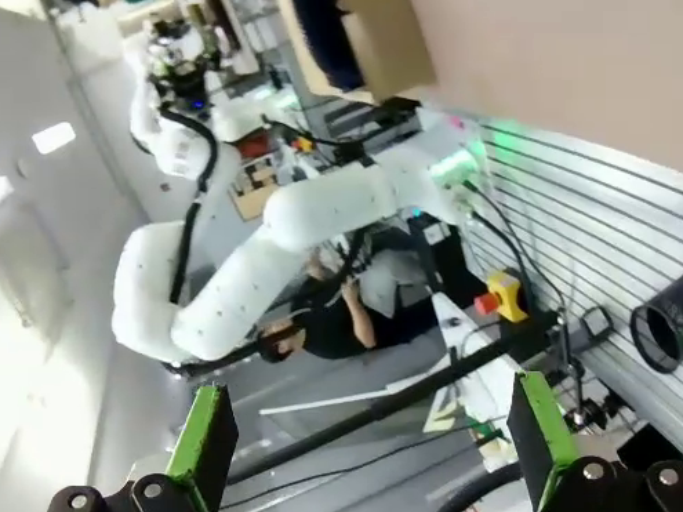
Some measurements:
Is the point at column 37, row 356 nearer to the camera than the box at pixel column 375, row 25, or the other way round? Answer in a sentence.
Between the box at pixel column 375, row 25 and the point at column 37, row 356, the one closer to the camera is the box at pixel column 375, row 25.
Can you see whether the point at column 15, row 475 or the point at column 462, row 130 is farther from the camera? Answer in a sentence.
Of the point at column 15, row 475 and the point at column 462, row 130, the one farther from the camera is the point at column 15, row 475.
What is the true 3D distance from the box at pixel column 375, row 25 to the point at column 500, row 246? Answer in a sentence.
A string stretched from the box at pixel column 375, row 25 to the point at column 500, row 246 would measure 54.7 centimeters.
